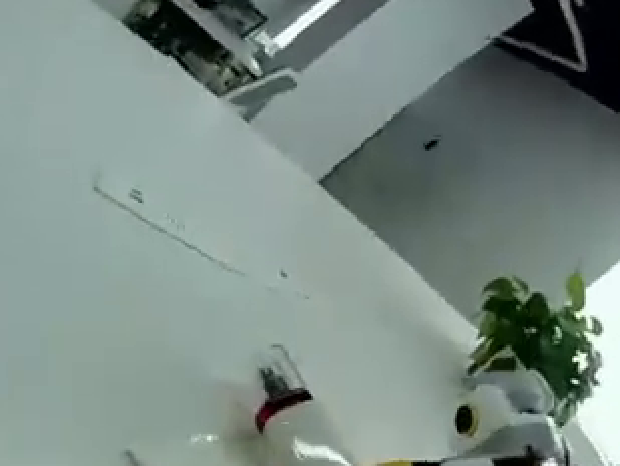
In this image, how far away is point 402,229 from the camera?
3.25 m

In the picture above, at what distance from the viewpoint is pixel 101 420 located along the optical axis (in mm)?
181

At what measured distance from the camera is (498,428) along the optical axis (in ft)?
0.82

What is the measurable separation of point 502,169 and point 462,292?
3.356 feet

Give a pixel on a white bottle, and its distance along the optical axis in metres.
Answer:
[295, 444], 0.228 metres

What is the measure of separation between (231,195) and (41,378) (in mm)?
399

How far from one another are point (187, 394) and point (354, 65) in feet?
9.26

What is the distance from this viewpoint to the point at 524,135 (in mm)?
2974

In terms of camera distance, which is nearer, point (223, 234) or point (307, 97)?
point (223, 234)

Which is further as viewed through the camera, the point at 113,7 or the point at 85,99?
the point at 113,7

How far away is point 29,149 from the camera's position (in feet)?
0.91

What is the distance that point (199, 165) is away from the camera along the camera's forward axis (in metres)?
0.54

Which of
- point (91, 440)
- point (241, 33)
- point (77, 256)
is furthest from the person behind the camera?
point (241, 33)

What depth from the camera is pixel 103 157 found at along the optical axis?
0.36m

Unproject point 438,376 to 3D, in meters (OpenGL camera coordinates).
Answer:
(0.230, -0.257, -0.712)

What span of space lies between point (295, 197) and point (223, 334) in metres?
0.51

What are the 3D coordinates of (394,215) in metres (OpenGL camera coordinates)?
(0.669, 0.142, -3.363)

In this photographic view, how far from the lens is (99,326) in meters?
0.23
